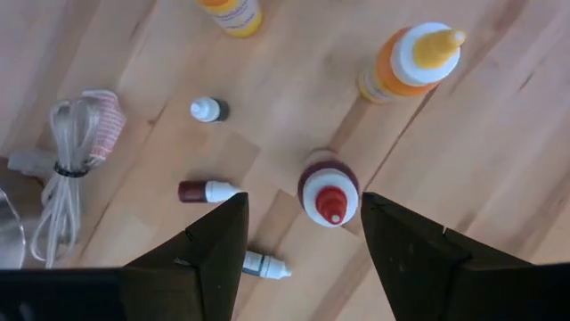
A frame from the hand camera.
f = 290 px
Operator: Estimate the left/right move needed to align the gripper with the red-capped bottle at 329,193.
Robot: 0.4 inches to the right.
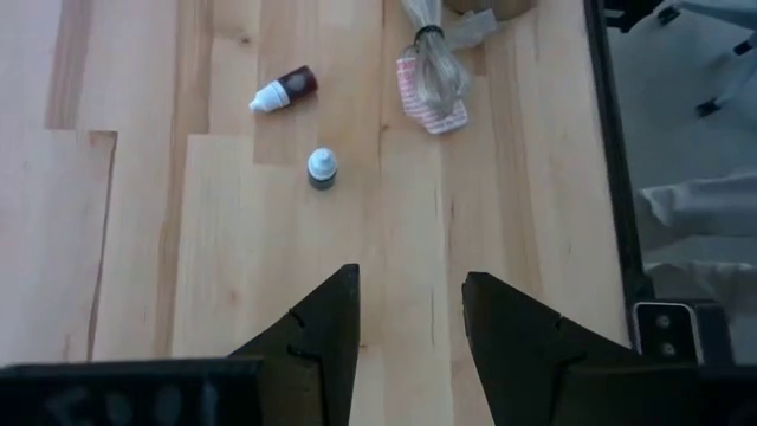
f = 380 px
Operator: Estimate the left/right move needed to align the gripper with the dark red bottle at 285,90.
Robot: 3.0 inches to the left.
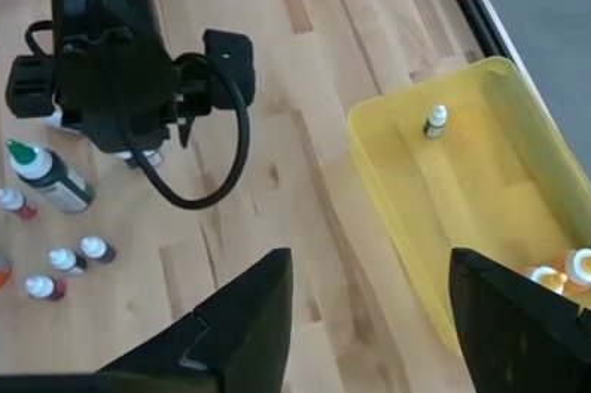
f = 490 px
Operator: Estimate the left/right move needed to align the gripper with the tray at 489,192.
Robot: 5.9 inches to the right.
